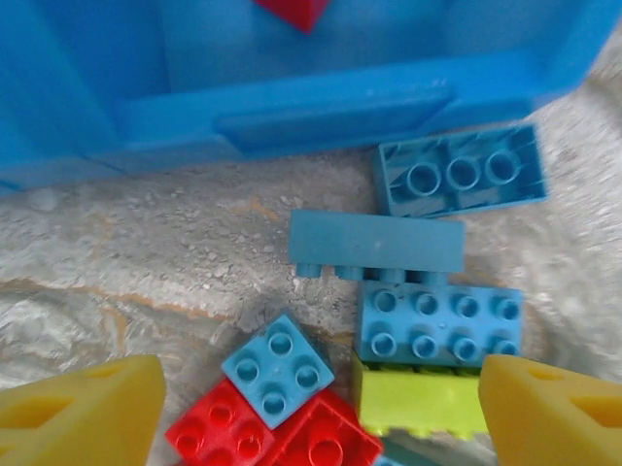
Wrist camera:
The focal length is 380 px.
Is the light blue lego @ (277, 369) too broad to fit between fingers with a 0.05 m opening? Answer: no
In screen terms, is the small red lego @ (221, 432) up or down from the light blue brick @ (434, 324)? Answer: down
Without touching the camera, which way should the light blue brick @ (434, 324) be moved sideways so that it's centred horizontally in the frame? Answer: left
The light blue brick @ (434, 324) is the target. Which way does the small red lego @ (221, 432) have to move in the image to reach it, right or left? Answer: right
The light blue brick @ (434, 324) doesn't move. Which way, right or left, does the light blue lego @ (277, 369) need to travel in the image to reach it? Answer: right
